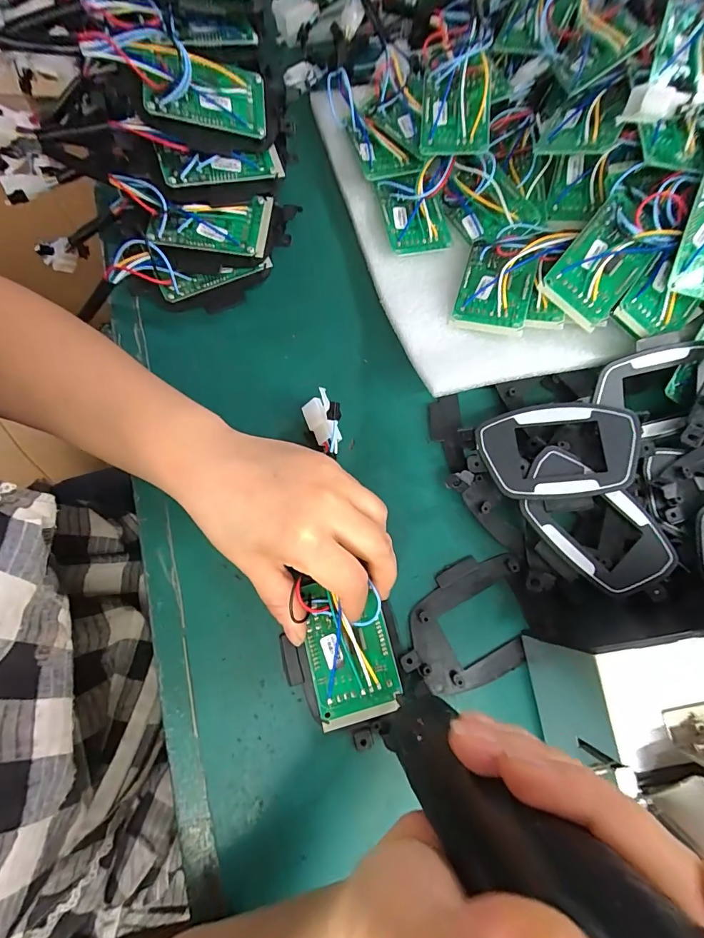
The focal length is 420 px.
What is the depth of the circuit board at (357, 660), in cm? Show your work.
Opposite edges: (311, 585), (337, 731)
Actual size: about 8.8 cm
Apparent size = sqrt((337 - 311)^2 + (731 - 585)^2) = 148 px
Distance = focal length * actual size / apparent size = 420 * 8.8 / 148 = 25.0 cm
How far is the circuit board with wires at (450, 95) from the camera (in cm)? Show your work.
Opposite edges: (477, 45), (470, 155)
Actual size: about 8.2 cm
Apparent size = sqrt((477 - 470)^2 + (155 - 45)^2) = 110 px
Distance = focal length * actual size / apparent size = 420 * 8.2 / 110 = 31.3 cm
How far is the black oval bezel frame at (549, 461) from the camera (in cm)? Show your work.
Opposite edges: (479, 453), (641, 442)
Actual size: about 10.7 cm
Apparent size = sqrt((641 - 479)^2 + (453 - 442)^2) = 162 px
Distance = focal length * actual size / apparent size = 420 * 10.7 / 162 = 27.7 cm
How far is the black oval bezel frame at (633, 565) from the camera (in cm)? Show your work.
Opposite edges: (537, 457), (663, 578)
Actual size: about 11.2 cm
Apparent size = sqrt((663 - 537)^2 + (578 - 457)^2) = 175 px
Distance = focal length * actual size / apparent size = 420 * 11.2 / 175 = 26.9 cm
